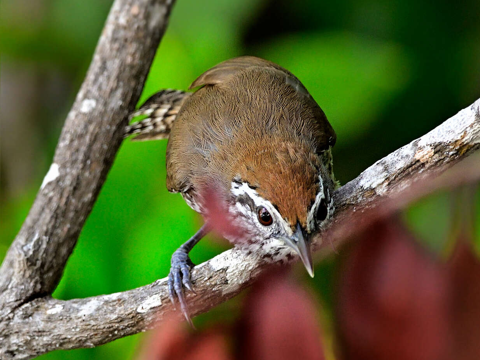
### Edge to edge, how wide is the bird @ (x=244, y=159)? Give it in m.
0.042

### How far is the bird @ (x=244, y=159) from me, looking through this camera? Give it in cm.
28.2

